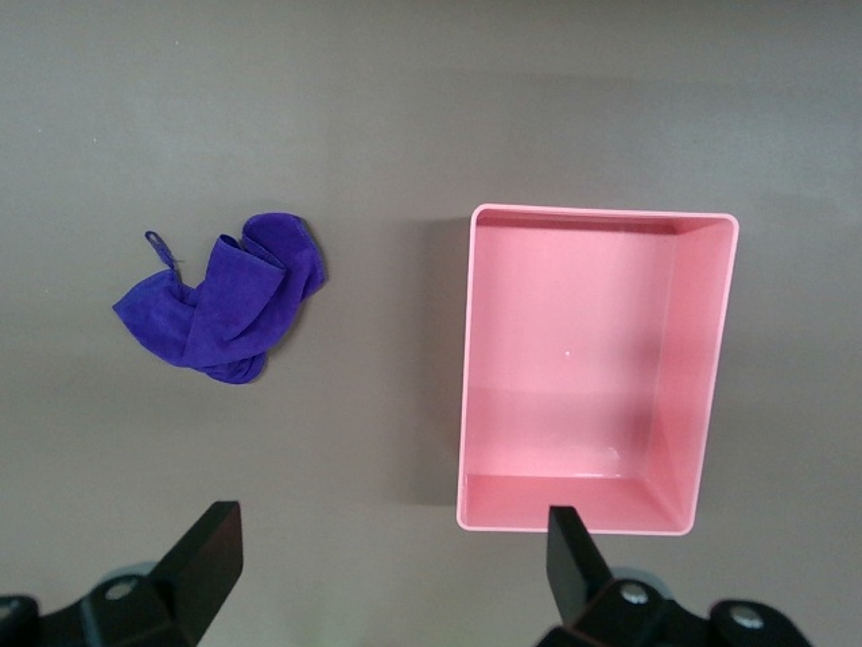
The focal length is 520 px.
sideways offset of the cloth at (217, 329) from fingertips:
left 21 centimeters
gripper approach offset of the cloth:
39 centimeters
Up or down in image to aim the fingers at the cloth:
up
